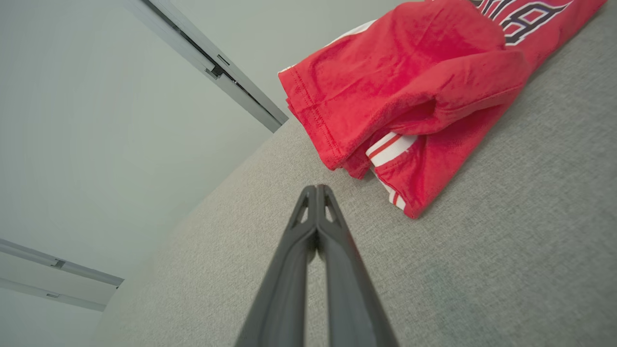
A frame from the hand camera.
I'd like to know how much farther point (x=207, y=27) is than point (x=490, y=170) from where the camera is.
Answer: I'd say 41.1 cm.
